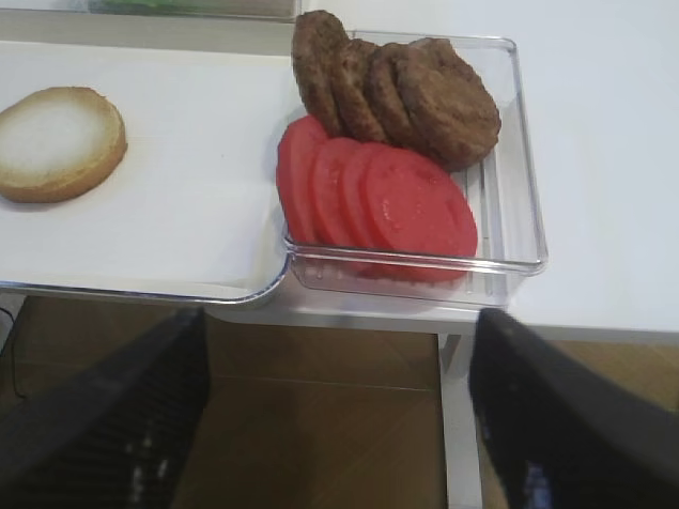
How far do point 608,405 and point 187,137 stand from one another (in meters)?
0.35

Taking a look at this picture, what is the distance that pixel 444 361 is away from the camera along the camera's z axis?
1056 millimetres

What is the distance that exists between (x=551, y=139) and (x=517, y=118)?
0.04m

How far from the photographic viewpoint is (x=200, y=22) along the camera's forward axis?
40.6 cm

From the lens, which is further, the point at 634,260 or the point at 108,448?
the point at 634,260

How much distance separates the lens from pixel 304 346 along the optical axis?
1112 millimetres

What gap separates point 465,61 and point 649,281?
0.18 metres

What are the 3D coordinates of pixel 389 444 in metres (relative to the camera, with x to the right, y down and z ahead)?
(0.096, 0.361, 1.011)

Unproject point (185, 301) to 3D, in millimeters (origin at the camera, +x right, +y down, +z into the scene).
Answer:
(-85, 26, 290)

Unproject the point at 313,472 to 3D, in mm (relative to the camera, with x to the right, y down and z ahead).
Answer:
(-48, 405, 992)

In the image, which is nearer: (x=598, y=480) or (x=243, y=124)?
(x=598, y=480)

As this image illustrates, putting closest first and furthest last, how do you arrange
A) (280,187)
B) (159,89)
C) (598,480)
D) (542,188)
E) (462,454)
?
1. (598,480)
2. (280,187)
3. (542,188)
4. (159,89)
5. (462,454)

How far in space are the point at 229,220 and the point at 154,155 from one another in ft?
0.27

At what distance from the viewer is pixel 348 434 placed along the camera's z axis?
40.32 inches

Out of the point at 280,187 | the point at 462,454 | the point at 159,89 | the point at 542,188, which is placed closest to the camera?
the point at 280,187

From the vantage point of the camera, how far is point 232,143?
0.37 metres

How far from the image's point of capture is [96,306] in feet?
3.86

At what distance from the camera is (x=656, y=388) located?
3.419 ft

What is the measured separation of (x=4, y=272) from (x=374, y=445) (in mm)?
823

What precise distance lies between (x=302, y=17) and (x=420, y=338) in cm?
88.0

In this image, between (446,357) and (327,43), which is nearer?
(327,43)

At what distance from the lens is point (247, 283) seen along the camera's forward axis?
0.31 metres

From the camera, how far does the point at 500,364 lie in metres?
0.10
